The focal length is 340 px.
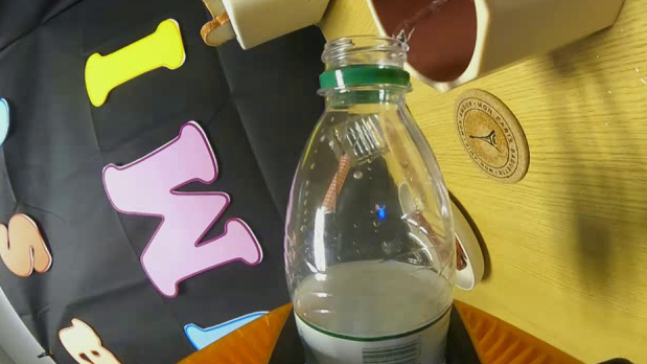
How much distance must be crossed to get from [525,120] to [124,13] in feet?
3.296

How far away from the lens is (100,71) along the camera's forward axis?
714mm

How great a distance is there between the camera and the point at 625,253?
0.209m

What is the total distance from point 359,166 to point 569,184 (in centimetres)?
25.6

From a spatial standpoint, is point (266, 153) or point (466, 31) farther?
point (266, 153)

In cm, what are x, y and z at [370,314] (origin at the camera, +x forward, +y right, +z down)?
(10.0, 1.3, 4.8)

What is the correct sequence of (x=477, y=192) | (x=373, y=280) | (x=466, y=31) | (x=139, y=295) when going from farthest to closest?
(x=139, y=295)
(x=477, y=192)
(x=466, y=31)
(x=373, y=280)

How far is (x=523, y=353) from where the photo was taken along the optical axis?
0.282 ft

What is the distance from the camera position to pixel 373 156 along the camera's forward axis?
0.337 feet

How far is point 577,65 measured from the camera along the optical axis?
194mm

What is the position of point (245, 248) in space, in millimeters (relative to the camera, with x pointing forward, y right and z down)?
(686, -163, 156)

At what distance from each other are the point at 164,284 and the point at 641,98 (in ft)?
2.794

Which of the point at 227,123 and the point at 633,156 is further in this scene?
the point at 227,123

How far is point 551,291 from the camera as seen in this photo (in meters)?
0.328

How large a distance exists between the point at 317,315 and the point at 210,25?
53.7 cm

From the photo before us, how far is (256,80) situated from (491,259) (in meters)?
0.610

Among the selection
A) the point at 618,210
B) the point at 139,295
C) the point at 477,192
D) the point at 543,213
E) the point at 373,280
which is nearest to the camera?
the point at 373,280

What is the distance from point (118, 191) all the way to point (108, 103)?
251mm

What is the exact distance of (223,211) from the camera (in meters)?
0.689

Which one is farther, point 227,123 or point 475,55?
point 227,123

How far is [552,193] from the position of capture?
0.277 meters

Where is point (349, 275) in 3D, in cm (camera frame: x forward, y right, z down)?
(10.3, 0.7, 3.3)

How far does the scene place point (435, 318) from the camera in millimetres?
104
